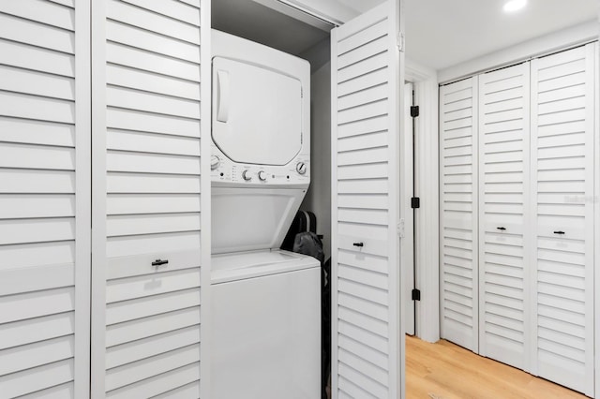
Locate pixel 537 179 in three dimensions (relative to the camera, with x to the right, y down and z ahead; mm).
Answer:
(1751, -148, 2299)

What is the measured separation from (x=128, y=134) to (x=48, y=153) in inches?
9.5

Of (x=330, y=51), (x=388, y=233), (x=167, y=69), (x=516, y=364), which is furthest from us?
(x=516, y=364)

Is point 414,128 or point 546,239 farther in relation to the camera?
point 414,128

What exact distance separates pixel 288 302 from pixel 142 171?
96 cm

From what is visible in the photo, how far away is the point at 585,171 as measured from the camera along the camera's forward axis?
208cm

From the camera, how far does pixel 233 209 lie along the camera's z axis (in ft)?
5.66

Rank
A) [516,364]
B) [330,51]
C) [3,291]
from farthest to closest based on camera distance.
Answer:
[516,364], [330,51], [3,291]

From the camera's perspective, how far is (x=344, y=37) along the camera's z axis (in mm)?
1741

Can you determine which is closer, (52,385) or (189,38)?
(52,385)

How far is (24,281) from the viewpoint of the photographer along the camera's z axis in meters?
0.95

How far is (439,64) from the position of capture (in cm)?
274

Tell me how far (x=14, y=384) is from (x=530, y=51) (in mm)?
3343

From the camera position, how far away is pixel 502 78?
2.51m

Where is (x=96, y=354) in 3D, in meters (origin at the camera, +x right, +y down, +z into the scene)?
(-0.69, 0.52, 1.05)

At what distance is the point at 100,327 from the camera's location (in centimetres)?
106

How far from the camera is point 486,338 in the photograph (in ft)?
8.54

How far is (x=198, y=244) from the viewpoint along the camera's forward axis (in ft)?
4.17

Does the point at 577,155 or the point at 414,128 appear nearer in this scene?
the point at 577,155

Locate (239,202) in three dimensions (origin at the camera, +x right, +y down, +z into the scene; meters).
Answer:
(-0.33, 0.02, 1.72)

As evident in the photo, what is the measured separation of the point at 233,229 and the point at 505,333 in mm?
2318

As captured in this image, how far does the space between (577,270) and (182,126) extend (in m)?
2.64

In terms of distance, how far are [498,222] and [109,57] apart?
109 inches
